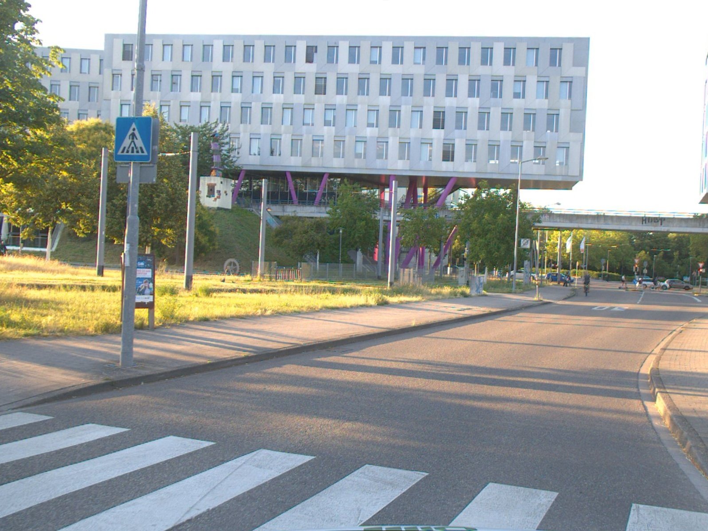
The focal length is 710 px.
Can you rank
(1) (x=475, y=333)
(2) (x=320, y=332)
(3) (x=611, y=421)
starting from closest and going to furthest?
(3) (x=611, y=421), (2) (x=320, y=332), (1) (x=475, y=333)

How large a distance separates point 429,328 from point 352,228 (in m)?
47.9

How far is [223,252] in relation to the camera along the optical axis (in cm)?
6326

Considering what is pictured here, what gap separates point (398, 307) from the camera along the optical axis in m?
23.9

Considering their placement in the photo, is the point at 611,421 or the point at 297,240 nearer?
the point at 611,421

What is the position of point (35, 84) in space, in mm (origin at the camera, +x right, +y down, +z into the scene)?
(-8010, -4347, 18299)

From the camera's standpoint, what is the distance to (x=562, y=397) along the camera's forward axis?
8.54m

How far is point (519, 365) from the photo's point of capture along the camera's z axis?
11.7m

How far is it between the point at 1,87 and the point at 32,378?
1309 cm

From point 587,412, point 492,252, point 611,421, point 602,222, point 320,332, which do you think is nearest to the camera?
point 611,421

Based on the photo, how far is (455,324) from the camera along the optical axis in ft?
65.6

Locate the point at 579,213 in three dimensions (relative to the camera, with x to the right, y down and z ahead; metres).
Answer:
(22.05, -4.90, 69.19)

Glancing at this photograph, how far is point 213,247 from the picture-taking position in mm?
61636

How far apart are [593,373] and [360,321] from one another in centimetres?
789

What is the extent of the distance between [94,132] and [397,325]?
67.2 m

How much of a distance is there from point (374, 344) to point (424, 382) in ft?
16.1

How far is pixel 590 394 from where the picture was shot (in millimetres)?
8906

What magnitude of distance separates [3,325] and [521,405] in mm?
8614

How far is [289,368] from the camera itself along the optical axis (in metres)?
10.6

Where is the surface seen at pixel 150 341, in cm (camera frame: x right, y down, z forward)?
(-336, 120, 1194)

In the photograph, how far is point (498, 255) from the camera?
53.5 m

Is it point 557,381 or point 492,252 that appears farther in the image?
point 492,252

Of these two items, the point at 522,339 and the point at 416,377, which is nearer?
the point at 416,377
